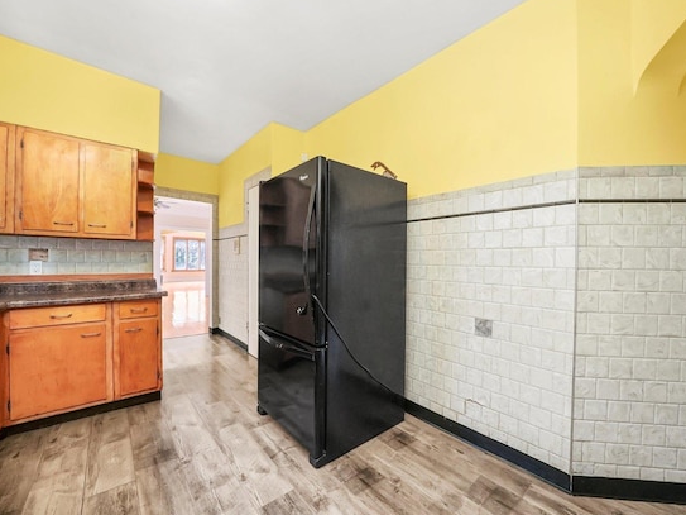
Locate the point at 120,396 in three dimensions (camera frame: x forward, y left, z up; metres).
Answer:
(2.47, 1.79, -1.13)

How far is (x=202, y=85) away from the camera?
112 inches

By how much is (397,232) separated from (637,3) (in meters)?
1.79

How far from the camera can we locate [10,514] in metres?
1.48

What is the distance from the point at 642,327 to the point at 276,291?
2.22 m

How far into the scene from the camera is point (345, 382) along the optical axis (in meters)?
1.89

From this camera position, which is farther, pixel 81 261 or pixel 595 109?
pixel 81 261

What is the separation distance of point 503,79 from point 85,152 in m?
3.32

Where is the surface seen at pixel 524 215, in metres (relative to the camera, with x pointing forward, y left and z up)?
(1.70, -1.12, 0.25)

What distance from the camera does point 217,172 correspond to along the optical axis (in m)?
5.12

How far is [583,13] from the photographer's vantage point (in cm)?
151

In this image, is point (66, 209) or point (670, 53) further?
point (66, 209)

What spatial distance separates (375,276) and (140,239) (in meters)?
2.46

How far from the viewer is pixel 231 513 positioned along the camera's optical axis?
145 cm

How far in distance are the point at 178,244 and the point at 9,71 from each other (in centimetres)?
1213

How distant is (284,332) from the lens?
2078 mm

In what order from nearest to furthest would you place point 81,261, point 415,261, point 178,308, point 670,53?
point 670,53, point 415,261, point 81,261, point 178,308

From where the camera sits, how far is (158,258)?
9026mm

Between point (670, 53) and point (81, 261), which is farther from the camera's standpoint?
point (81, 261)

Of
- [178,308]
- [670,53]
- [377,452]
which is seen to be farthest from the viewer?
[178,308]

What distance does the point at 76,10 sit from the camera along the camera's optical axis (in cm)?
204

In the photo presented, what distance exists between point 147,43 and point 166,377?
3.03 m

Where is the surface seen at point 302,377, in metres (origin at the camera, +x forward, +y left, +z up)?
(1.90, 0.25, -0.78)
